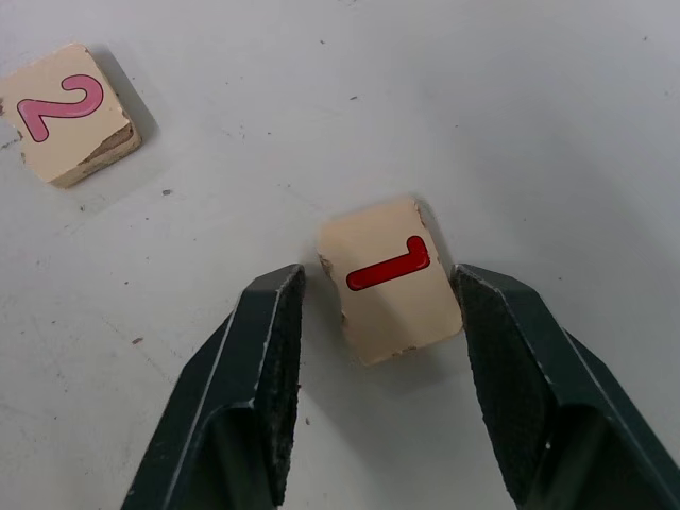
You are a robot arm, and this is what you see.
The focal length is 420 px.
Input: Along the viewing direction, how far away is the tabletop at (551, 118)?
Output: 0.117 meters
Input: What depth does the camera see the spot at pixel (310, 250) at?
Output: 0.106 meters
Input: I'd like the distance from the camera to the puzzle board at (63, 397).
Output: puzzle board not found
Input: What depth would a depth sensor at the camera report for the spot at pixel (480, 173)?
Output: 0.112 meters
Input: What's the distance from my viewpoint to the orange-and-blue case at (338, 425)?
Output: not visible
